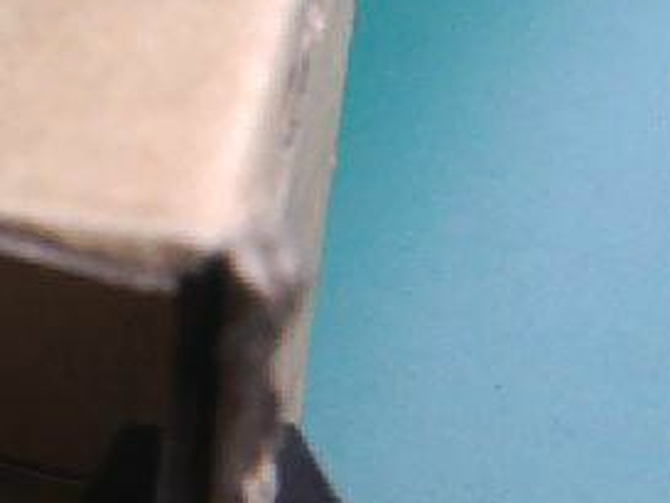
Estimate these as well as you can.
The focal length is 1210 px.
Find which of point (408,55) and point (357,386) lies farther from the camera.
The farther one is point (408,55).
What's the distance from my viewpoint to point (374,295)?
33.4 centimetres, roughly.
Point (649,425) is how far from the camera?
It's 32.5 centimetres away.
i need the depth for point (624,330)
I'd say 34.2 centimetres.
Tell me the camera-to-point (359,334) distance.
It's about 32.5 centimetres away.
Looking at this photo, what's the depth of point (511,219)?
Point (511,219) sits about 35.8 centimetres away.
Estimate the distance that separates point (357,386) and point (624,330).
approx 7.8 centimetres
